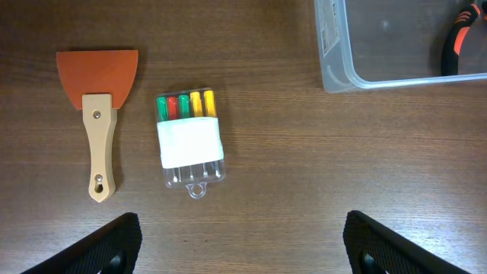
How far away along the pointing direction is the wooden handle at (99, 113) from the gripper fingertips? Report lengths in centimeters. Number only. 20.6
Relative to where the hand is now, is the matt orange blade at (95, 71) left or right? left
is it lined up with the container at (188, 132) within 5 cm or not no
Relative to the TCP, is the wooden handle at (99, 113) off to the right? no
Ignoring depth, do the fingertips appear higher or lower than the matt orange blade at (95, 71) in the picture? lower
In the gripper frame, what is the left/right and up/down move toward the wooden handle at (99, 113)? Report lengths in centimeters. 17.3 left; 3.1 down
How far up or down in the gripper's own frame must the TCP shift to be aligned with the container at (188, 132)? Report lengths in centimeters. 4.5 down
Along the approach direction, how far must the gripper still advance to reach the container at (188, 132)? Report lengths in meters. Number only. 0.184
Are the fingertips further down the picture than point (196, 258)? no
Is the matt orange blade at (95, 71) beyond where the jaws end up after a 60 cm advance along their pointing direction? no
